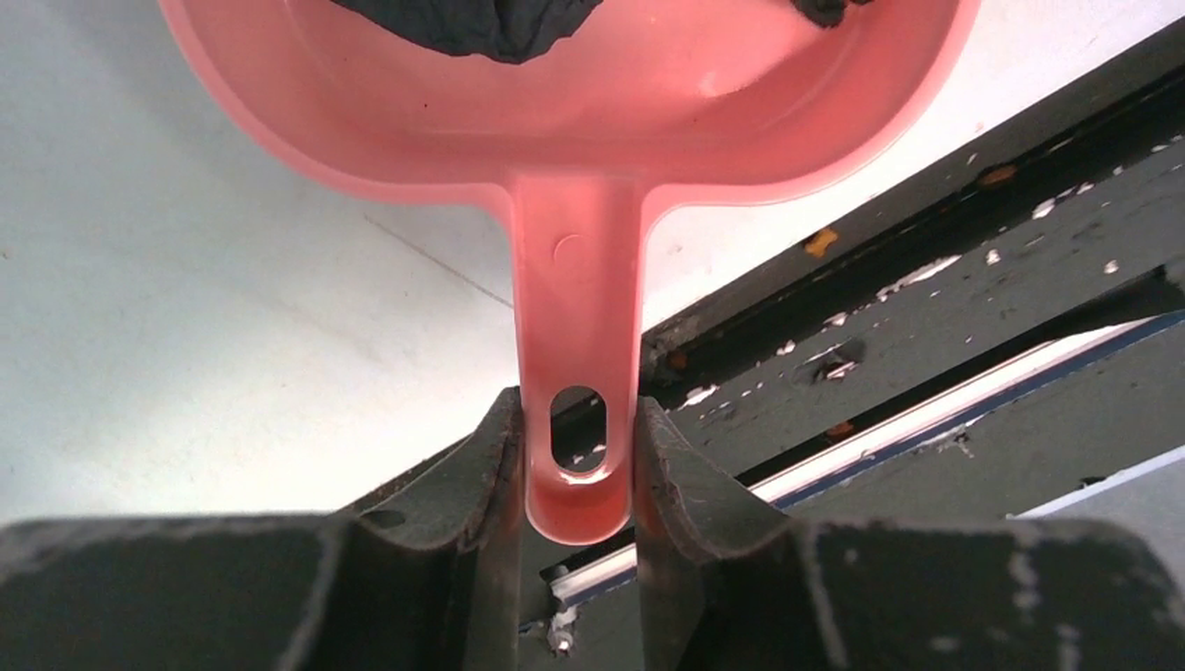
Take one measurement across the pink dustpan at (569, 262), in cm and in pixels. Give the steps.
Physical size ≈ 10.9 cm
Endpoints: (569, 39), (569, 543)
Size in pixels = 543 − 39 = 504 px
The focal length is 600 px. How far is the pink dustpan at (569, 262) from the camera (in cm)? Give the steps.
Depth = focal length × physical size ÷ size in pixels = 600 × 10.9 ÷ 504 = 13.0 cm
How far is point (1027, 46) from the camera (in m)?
0.148
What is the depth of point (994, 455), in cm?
20.8
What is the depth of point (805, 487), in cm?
21.2
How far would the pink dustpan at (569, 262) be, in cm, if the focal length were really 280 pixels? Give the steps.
Depth = focal length × physical size ÷ size in pixels = 280 × 10.9 ÷ 504 = 6.1 cm
